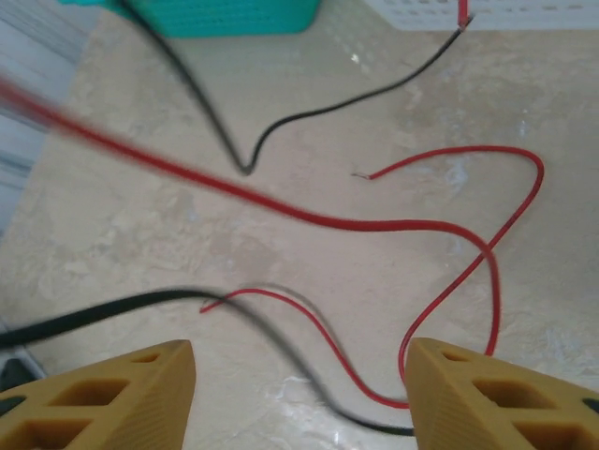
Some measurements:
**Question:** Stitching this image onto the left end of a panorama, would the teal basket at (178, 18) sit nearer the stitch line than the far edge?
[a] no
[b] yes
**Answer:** [a]

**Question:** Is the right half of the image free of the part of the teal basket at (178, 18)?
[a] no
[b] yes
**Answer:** [b]

